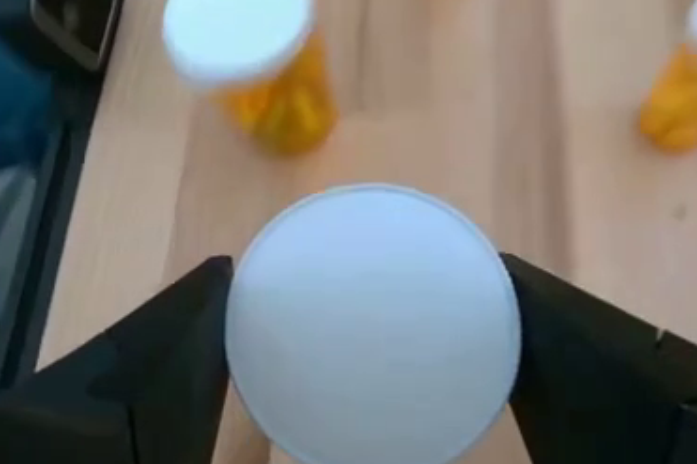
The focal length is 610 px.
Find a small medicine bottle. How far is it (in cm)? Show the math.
Pixel: (239, 19)
Edges: (174, 66), (320, 38)
Size in the image = √((320 − 174)² + (66 − 38)²) = 149 px
True size ≈ 4.4 cm
Depth = focal length × true size / size in the image = 610 × 4.4 / 149 = 18.0 cm
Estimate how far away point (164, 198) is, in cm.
23.5
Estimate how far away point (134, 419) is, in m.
0.060
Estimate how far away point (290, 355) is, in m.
0.092
